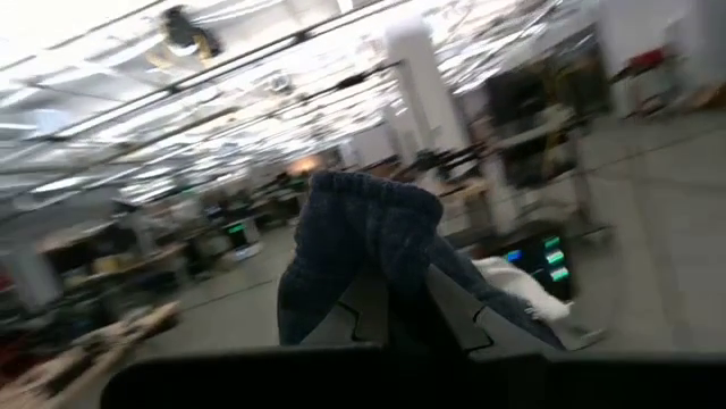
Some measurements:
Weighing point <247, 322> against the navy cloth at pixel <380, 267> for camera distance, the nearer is the navy cloth at pixel <380, 267>.
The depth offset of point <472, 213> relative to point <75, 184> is -7.6 feet.
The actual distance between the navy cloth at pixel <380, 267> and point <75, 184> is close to 21.6 feet.
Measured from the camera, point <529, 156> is 9.2 feet away.
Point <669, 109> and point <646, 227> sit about 7.2 feet from each other.
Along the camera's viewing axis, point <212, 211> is 17.8 feet out.
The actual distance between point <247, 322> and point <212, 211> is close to 7.5 feet.
